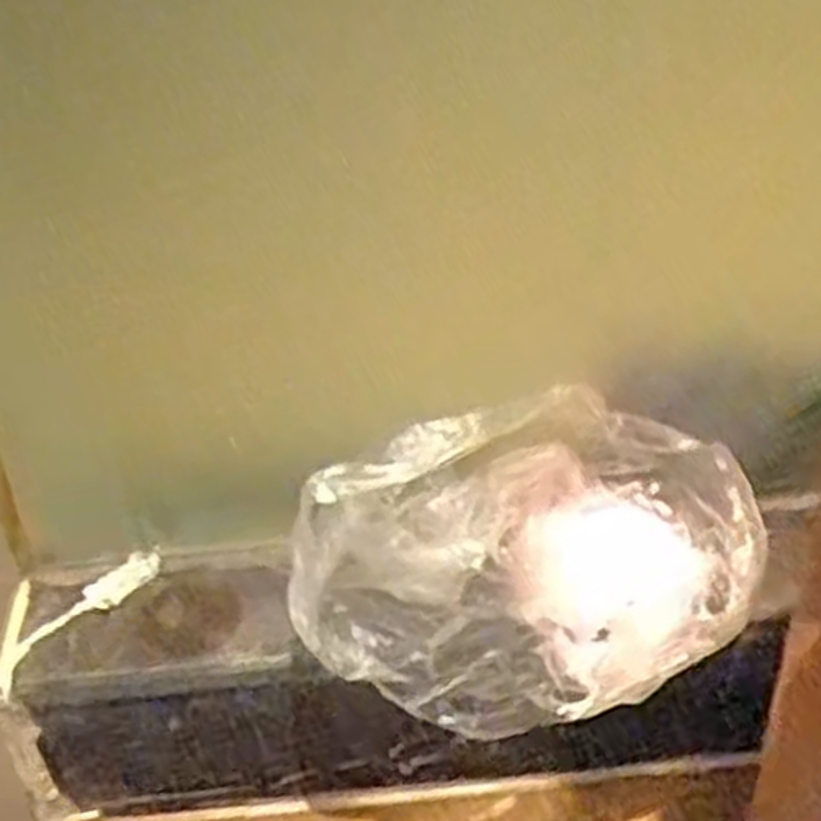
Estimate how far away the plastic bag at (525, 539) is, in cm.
48.6
